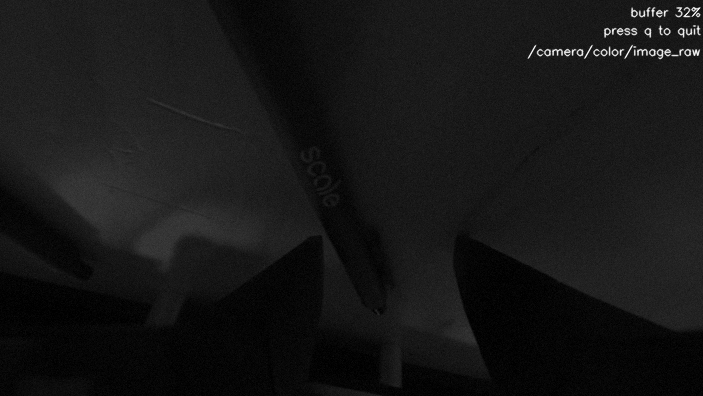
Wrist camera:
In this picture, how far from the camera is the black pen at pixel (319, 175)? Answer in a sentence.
The depth is 75 mm.
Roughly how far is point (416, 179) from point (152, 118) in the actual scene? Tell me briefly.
Estimated: 58 mm.
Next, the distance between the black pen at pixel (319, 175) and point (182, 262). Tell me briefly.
Somewhere around 71 mm.
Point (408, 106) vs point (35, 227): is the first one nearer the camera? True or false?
True.
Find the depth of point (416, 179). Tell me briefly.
Close to 80 mm.
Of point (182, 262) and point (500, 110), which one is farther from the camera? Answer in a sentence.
My answer is point (182, 262).
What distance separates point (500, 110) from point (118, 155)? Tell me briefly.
Approximately 83 mm.
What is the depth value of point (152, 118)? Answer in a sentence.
The depth is 71 mm.
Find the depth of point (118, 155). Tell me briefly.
Somewhere near 81 mm.
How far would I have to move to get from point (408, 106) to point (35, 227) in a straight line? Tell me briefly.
About 118 mm apart.
